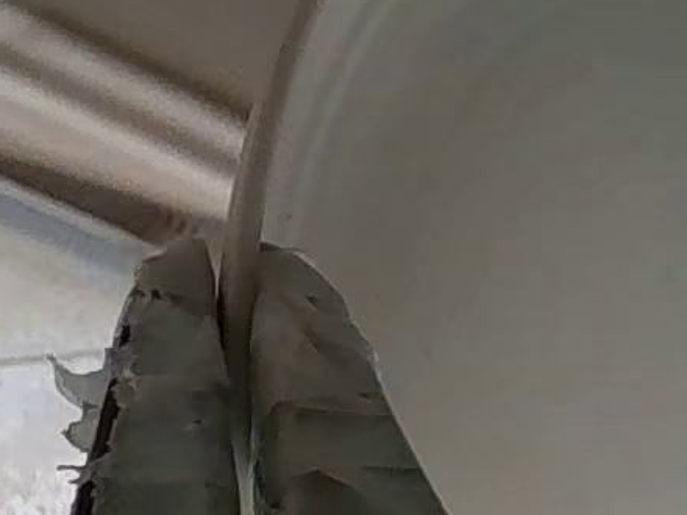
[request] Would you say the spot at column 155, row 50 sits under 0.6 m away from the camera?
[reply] yes
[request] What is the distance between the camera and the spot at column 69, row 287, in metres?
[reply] ~0.651 m
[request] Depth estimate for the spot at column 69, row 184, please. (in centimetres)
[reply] ~37.0 cm
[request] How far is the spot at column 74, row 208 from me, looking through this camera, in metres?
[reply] ~0.373 m
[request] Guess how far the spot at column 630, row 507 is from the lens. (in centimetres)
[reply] ~20.0 cm
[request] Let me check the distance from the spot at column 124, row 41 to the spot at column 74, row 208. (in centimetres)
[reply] ~13.1 cm
